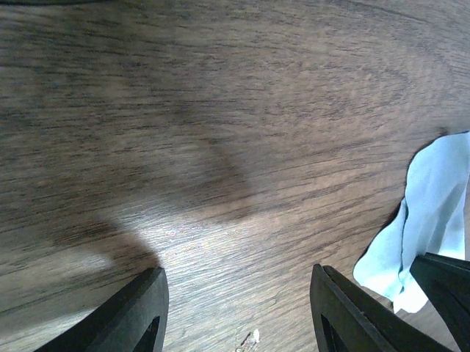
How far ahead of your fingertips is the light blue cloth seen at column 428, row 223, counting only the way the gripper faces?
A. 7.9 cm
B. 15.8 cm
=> A. 7.9 cm
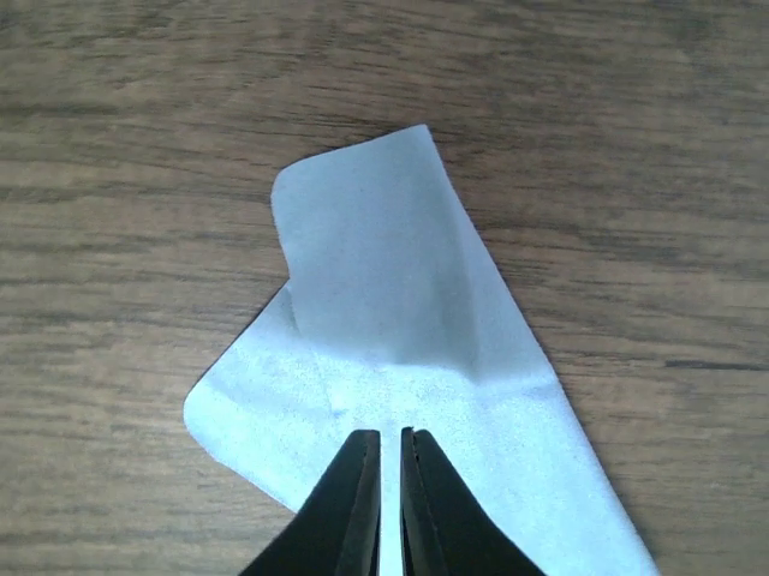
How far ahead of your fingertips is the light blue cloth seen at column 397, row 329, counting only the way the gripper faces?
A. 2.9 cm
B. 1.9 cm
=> A. 2.9 cm
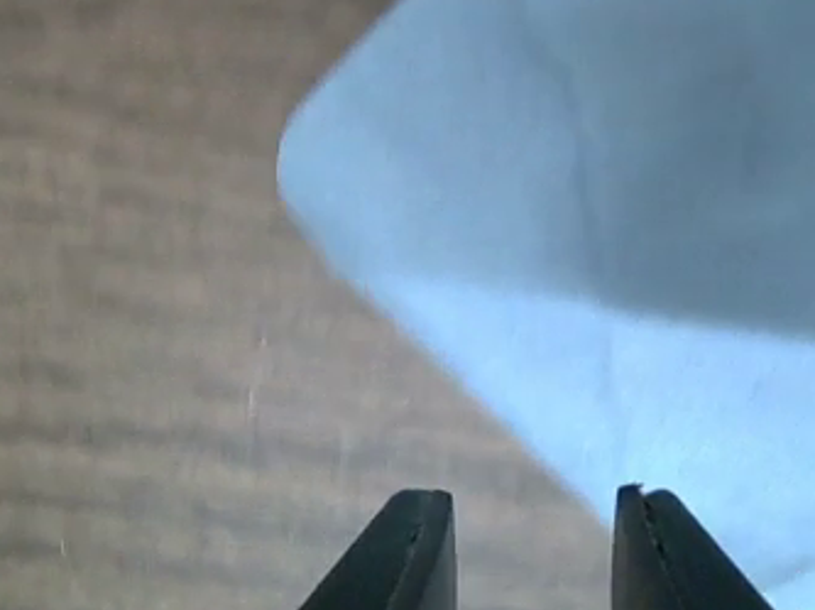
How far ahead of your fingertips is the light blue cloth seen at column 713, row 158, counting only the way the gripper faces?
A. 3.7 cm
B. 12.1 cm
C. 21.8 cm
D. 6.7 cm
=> A. 3.7 cm
